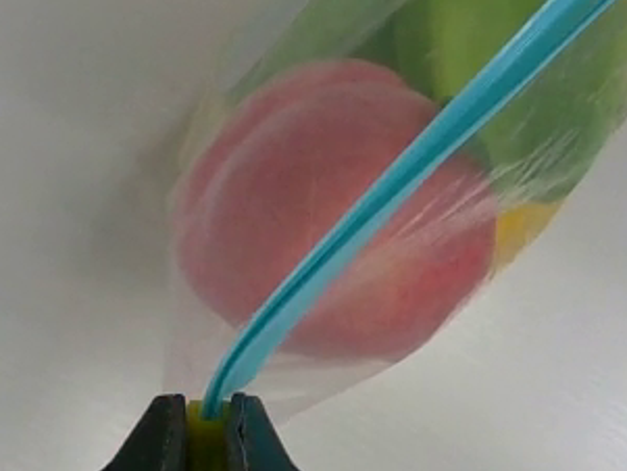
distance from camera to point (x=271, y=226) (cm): 19.1
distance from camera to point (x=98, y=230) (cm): 34.2
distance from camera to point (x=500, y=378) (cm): 40.2
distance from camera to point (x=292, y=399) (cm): 36.2
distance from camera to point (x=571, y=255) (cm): 42.6
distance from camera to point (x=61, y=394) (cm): 32.6
